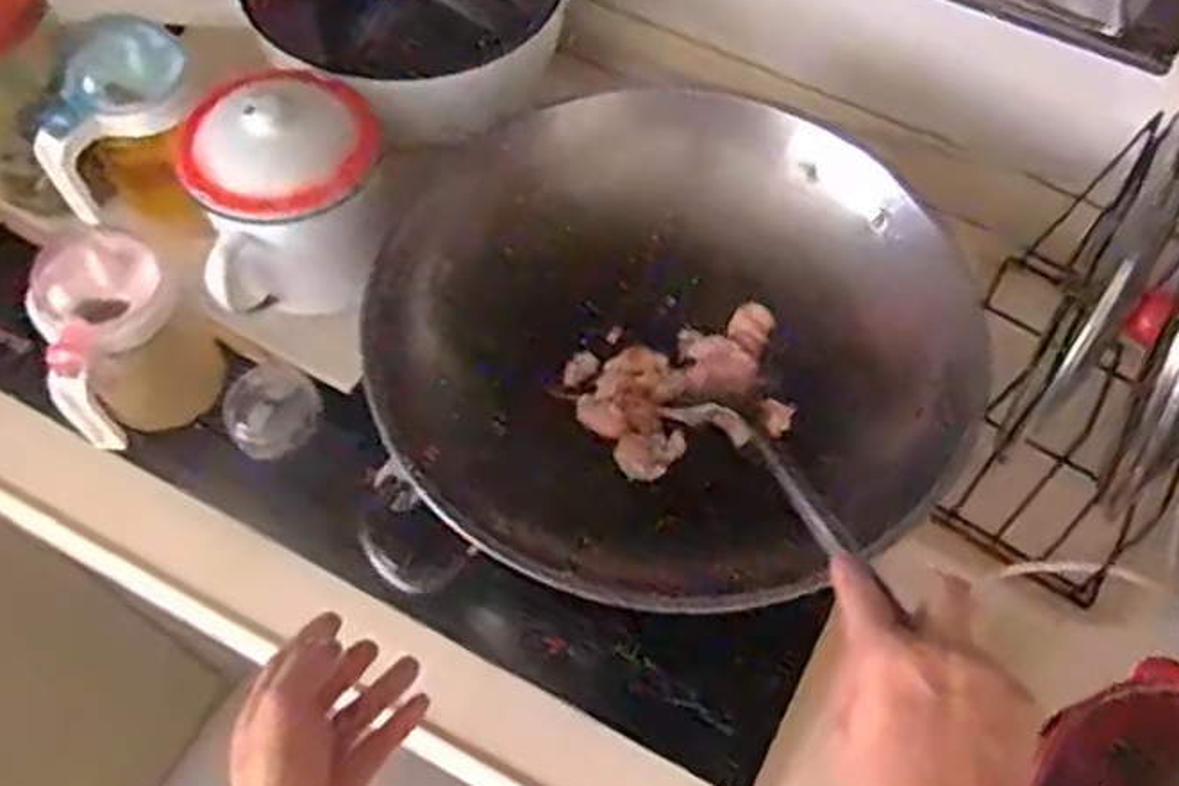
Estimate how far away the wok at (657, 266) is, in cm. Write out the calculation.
Edges: (358, 352), (991, 352)
Actual size ≈ 41.3 cm
Apparent size = 991 - 358 = 633 px
Focal length ≈ 1020 px
Distance = focal length × actual size / apparent size = 1020 × 41.3 / 633 = 66.5 cm
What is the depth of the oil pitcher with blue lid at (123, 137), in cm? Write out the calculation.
Edges: (105, 16), (105, 224)
Actual size ≈ 13.9 cm
Apparent size = 224 - 16 = 208 px
Distance = focal length × actual size / apparent size = 1020 × 13.9 / 208 = 68.2 cm
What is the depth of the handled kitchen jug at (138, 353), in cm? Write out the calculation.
Edges: (80, 228), (166, 431)
Actual size ≈ 14.1 cm
Apparent size = √((166 - 80)² + (431 - 228)²) = 220 px
Distance = focal length × actual size / apparent size = 1020 × 14.1 / 220 = 65.4 cm
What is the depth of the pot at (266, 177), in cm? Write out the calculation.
Edges: (278, 68), (279, 312)
Actual size ≈ 16.1 cm
Apparent size = √((279 - 278)² + (312 - 68)²) = 244 px
Distance = focal length × actual size / apparent size = 1020 × 16.1 / 244 = 67.3 cm
